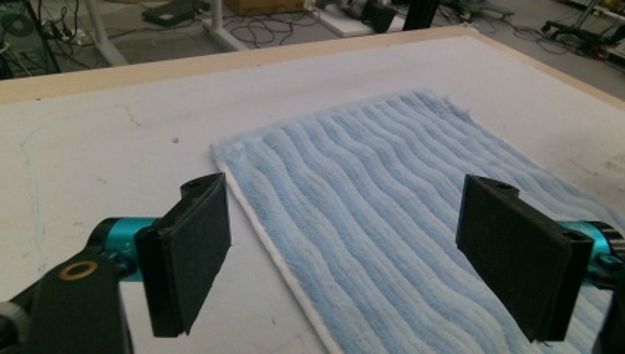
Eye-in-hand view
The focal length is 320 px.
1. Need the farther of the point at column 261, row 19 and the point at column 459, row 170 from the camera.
the point at column 261, row 19
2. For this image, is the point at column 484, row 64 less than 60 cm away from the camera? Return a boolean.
true
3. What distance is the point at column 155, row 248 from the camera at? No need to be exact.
around 6 cm
